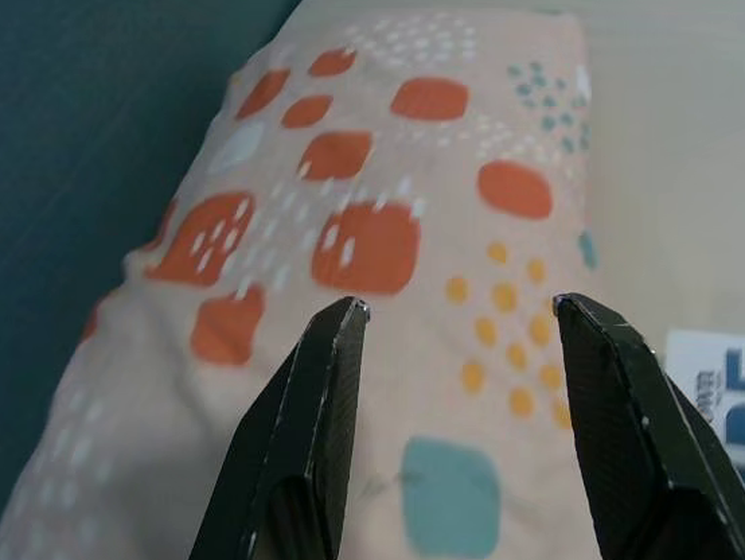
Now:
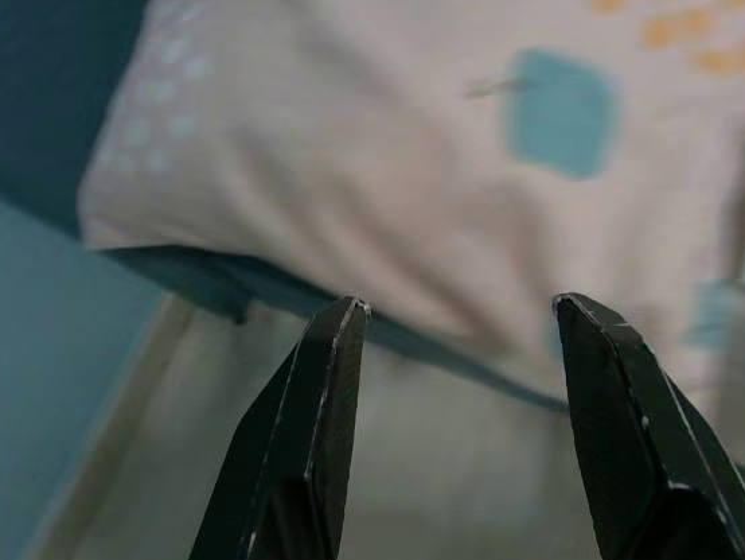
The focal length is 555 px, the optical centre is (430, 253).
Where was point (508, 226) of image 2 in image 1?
out of view
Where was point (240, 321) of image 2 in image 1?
out of view
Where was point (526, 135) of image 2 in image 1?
[424, 525]
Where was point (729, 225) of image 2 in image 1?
hidden
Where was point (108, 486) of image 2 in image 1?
out of view
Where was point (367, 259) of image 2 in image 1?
out of view
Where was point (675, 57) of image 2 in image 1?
[539, 418]
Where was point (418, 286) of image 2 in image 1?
out of view
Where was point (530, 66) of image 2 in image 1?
[417, 457]
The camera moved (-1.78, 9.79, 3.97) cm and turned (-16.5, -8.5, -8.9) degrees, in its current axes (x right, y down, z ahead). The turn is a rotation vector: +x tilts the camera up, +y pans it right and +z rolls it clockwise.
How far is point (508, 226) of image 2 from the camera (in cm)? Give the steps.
Match in image 1: out of view, so can't triangulate
Depth by eye ≈ 23.7 cm
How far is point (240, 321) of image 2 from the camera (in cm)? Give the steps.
Match in image 1: out of view, so can't triangulate
Depth by eye ≈ 82.0 cm
